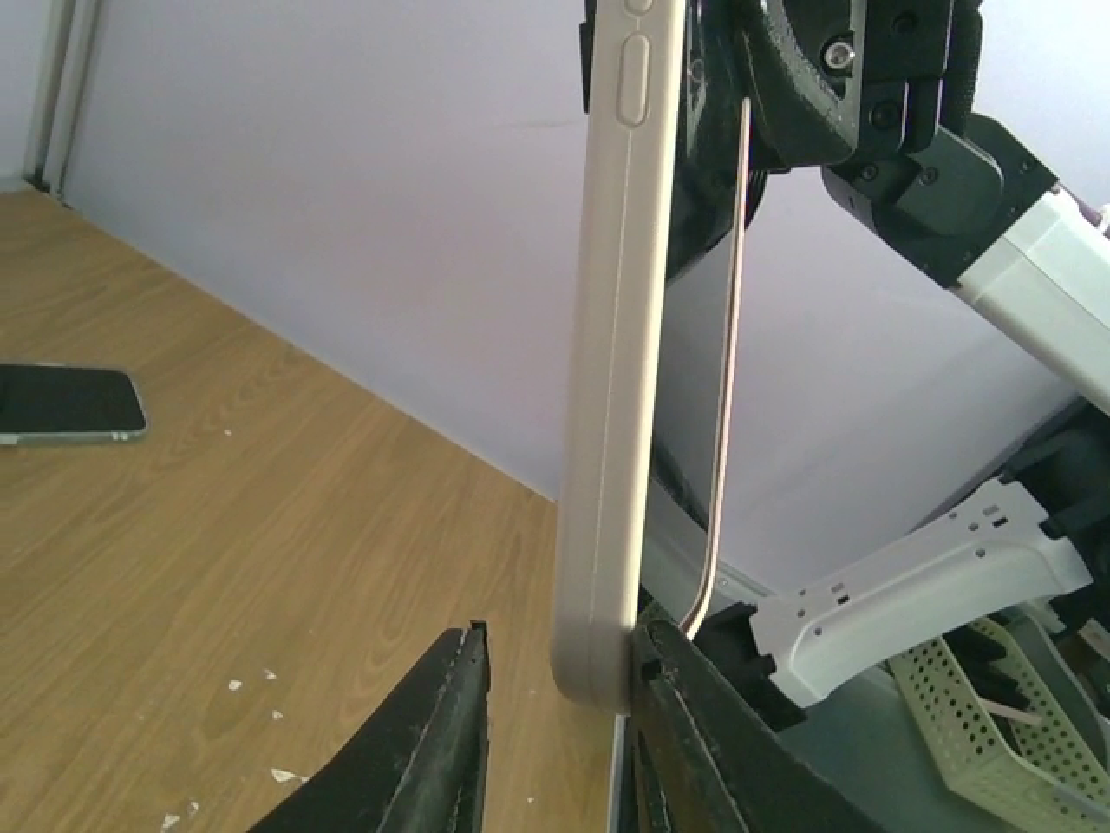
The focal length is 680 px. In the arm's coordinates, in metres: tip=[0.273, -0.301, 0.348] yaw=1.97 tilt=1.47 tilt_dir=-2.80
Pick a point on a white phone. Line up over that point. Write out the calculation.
White phone: pixel (637, 77)
Spot straight below the gripper: (557, 667)
Gap right in the picture ≈ -0.027 m, ignoring height (the point only appears right of the landing spot because of the viewpoint)
Gap up in the picture ≈ 0.033 m
Picture right, in the arm's axes = (cos(yaw), sin(yaw)) = (cos(1.97), sin(1.97)) = (-0.389, 0.921)
Picture up, in the arm's axes = (-sin(yaw), cos(yaw)) = (-0.921, -0.389)
Move = gap right × picture right + gap up × picture up = -0.027 × (-0.389, 0.921) + 0.033 × (-0.921, -0.389) = (-0.020, -0.038) m
New position = tip + move = (0.273, -0.301) + (-0.020, -0.038) = (0.253, -0.339) m
Distance to move = √((-0.020)² + (-0.038)²) = 0.043 m
Lined up to begin with (within 0.02 m)? 0.043 ≥ 0.02, so no
